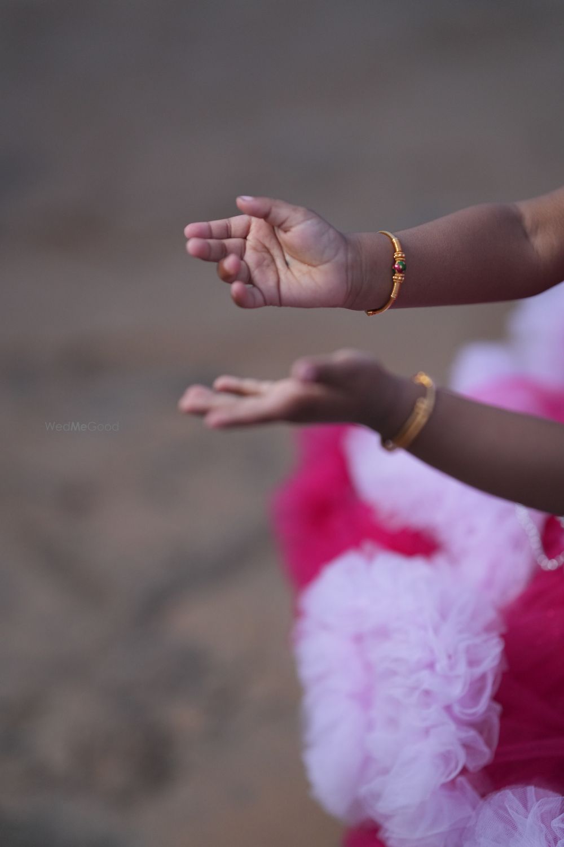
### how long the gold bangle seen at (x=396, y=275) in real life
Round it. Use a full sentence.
Measured end to end, the gold bangle seen at (x=396, y=275) is approximately 0.04 m.

